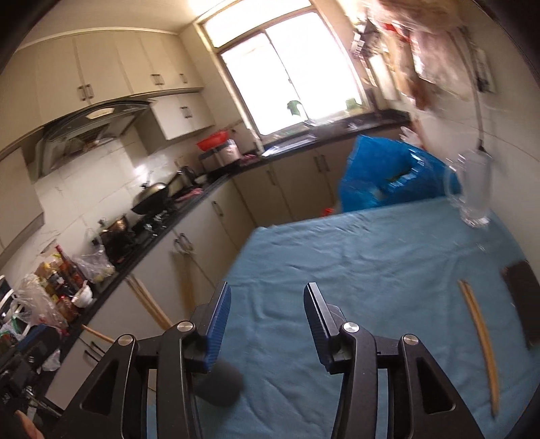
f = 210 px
1. How far off is the spot at (122, 186) from whoever took this picture? Give it in feet.
4.2
2. How much distance separates the camera from the spot at (314, 78)? Give it in feet.
4.8
3. The spot at (347, 85) from the spot at (97, 247), distance? Give it in feet.
7.1
4. Estimate depth: the spot at (362, 352). Give it in feet.
0.2
5. If I'm looking through this camera, how far away is the spot at (244, 399)? Give it in feet.
0.7
6. Checking: how far is the spot at (97, 247) from my camera right now? Give it in feet.
2.4
7. depth of the spot at (347, 85)
Give it in feet.
4.6
8. Calculate the distance from the spot at (239, 178) to the spot at (122, 186). Give it in feet.
3.1
